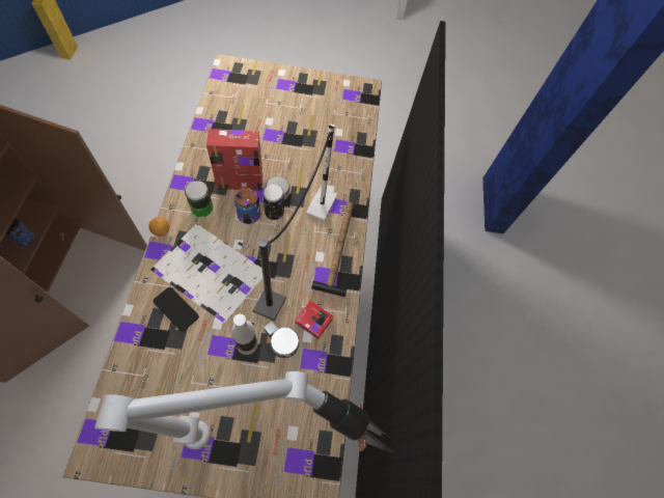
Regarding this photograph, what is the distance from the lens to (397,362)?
144.7cm

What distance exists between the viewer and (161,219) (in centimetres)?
141.3

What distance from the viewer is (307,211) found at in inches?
59.83

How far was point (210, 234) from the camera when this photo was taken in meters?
1.462

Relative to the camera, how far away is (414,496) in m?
1.031

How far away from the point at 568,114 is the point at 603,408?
56.16 inches

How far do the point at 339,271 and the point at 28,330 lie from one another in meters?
1.380

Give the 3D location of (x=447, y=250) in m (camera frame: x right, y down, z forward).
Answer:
(0.655, 0.009, 2.517)

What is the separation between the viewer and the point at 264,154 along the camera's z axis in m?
1.634

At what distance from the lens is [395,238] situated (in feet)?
6.156

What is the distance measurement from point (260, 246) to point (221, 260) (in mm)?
465

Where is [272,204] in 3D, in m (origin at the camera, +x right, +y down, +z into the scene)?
(-0.191, -0.141, 1.421)

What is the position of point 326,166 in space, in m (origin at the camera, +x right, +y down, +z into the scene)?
(-0.017, -0.250, 1.348)

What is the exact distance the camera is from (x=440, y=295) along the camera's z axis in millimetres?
1113

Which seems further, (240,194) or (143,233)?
(143,233)

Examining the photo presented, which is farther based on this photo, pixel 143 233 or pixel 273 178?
pixel 143 233

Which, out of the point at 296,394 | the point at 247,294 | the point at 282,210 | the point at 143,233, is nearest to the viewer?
the point at 296,394

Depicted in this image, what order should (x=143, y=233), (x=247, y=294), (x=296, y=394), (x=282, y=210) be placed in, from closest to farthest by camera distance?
(x=296, y=394)
(x=247, y=294)
(x=282, y=210)
(x=143, y=233)

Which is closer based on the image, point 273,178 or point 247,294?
point 247,294

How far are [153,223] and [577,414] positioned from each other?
2.106 m

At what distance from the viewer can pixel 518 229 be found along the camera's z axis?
2.623 meters

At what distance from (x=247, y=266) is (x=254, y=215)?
16.9 cm

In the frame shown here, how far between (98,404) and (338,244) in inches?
32.55
